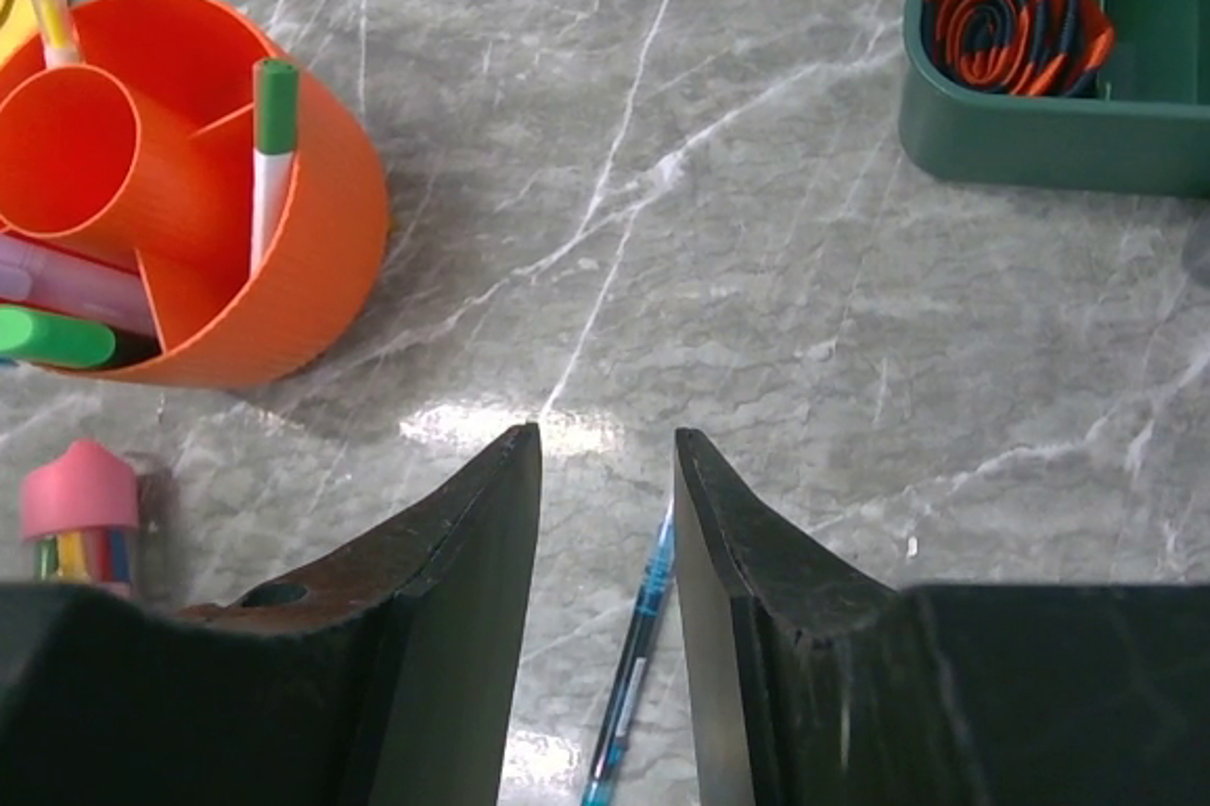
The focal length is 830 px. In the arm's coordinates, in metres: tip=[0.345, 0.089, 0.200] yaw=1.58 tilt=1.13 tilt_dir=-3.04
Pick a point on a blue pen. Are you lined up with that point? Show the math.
Blue pen: at (633, 687)
Where the gripper would land if lowered vertically: (714, 503)
Gap right in the picture ≈ -0.031 m
Gap up in the picture ≈ -0.070 m
Picture right, in the arm's axes = (cos(yaw), sin(yaw)) = (cos(1.58), sin(1.58)) = (-0.009, 1.000)
Picture up, in the arm's axes = (-sin(yaw), cos(yaw)) = (-1.000, -0.009)
Move = gap right × picture right + gap up × picture up = -0.031 × (-0.009, 1.000) + (-0.070) × (-1.000, -0.009) = (0.070, -0.030) m
Target = tip + move = (0.345, 0.089) + (0.070, -0.030) = (0.415, 0.059) m
Length of the move = √(0.070² + (-0.030)²) = 0.076 m
Lined up (within 0.02 m)? 0.076 ≥ 0.02, so no
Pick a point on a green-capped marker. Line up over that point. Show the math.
Green-capped marker: at (277, 139)
Where the gripper would land if lowered vertically: (714, 503)
Gap right in the picture ≈ -0.134 m
Gap up in the picture ≈ 0.116 m
Picture right, in the arm's axes = (cos(yaw), sin(yaw)) = (cos(1.58), sin(1.58)) = (-0.009, 1.000)
Picture up, in the arm's axes = (-sin(yaw), cos(yaw)) = (-1.000, -0.009)
Move = gap right × picture right + gap up × picture up = -0.134 × (-0.009, 1.000) + 0.116 × (-1.000, -0.009) = (-0.115, -0.135) m
Target = tip + move = (0.345, 0.089) + (-0.115, -0.135) = (0.230, -0.046) m
Length of the move = √((-0.115)² + (-0.135)²) = 0.177 m
Lined up before the move (within 0.02 m)? 0.177 ≥ 0.02, so no
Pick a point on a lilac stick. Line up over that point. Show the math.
Lilac stick: at (32, 277)
Where the gripper would land if lowered vertically: (714, 503)
Gap right in the picture ≈ -0.239 m
Gap up in the picture ≈ 0.077 m
Picture right, in the arm's axes = (cos(yaw), sin(yaw)) = (cos(1.58), sin(1.58)) = (-0.009, 1.000)
Picture up, in the arm's axes = (-sin(yaw), cos(yaw)) = (-1.000, -0.009)
Move = gap right × picture right + gap up × picture up = -0.239 × (-0.009, 1.000) + 0.077 × (-1.000, -0.009) = (-0.075, -0.240) m
Target = tip + move = (0.345, 0.089) + (-0.075, -0.240) = (0.270, -0.151) m
Length of the move = √((-0.075)² + (-0.240)²) = 0.251 m
Lined up before the move (within 0.02 m)? 0.251 ≥ 0.02, so no
